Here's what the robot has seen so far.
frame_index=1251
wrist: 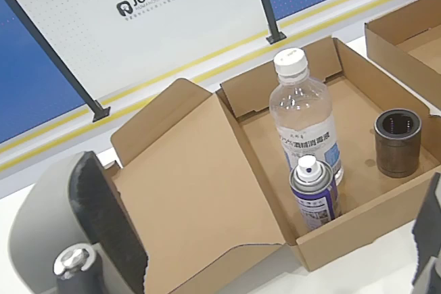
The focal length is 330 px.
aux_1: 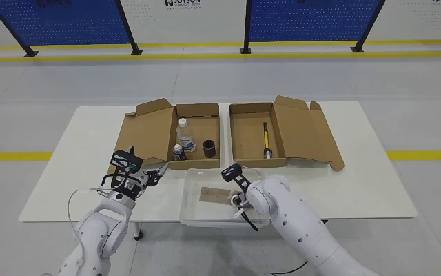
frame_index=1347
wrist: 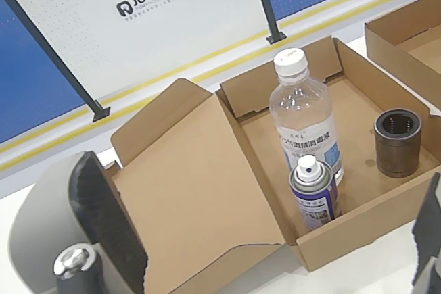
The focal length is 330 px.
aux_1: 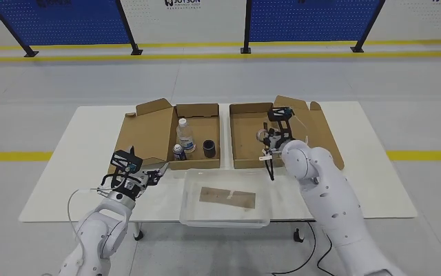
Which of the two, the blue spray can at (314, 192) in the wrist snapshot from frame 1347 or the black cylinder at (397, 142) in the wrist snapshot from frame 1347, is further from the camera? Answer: black cylinder
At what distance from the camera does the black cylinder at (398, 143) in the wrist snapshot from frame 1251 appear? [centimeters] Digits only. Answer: 35.3
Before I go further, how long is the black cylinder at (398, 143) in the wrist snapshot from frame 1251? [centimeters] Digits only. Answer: 8.2
